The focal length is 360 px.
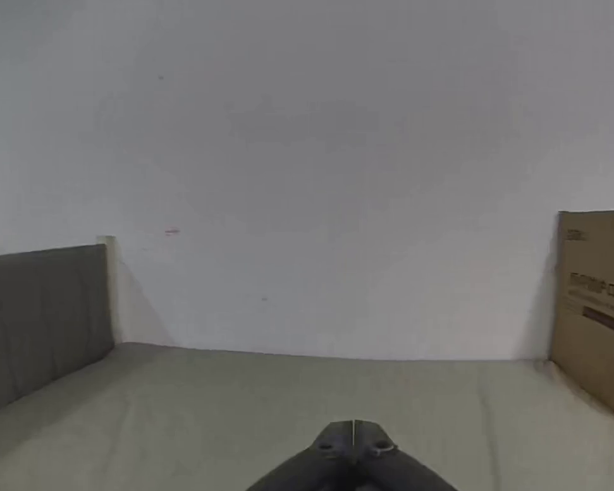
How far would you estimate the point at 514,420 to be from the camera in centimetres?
62.6

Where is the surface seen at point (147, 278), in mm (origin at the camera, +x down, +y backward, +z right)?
(109, -1196, -568)

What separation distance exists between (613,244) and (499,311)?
16.68 inches

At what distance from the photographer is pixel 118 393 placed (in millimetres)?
788

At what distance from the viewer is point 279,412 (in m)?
0.732

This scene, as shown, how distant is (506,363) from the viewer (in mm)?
964

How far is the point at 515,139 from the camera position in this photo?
3.146ft

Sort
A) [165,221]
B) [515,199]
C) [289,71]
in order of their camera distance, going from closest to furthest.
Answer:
[515,199] < [289,71] < [165,221]

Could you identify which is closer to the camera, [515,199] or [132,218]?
[515,199]

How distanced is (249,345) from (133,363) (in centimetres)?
38.2

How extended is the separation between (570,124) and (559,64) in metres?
0.218

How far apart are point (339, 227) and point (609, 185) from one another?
0.930 meters

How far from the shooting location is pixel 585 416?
1.914 feet

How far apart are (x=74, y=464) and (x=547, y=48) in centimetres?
166.7

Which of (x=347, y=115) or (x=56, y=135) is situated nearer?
(x=347, y=115)

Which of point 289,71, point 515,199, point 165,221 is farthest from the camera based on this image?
point 165,221

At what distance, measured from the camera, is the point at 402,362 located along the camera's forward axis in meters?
1.029

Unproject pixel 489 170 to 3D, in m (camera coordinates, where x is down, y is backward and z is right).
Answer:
(-0.238, -0.982, 0.545)

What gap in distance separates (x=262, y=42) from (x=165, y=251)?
76.3 cm

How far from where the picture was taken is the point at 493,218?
98.9 cm

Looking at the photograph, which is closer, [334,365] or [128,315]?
[334,365]

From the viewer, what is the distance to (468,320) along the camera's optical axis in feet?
3.338

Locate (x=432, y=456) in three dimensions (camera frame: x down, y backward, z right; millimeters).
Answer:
(379, -541, 217)
